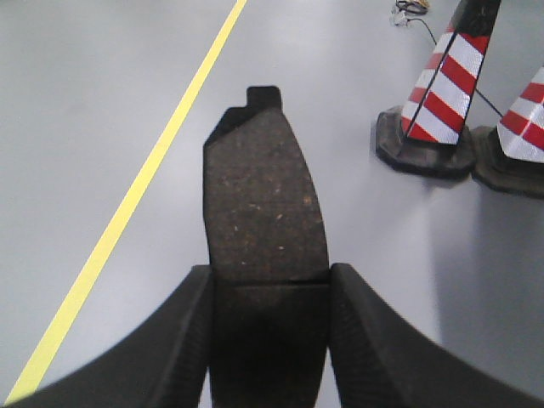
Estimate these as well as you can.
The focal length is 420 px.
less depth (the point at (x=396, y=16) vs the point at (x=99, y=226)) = the point at (x=99, y=226)
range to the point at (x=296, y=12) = 2.55 metres
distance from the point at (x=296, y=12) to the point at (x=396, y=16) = 0.61 metres
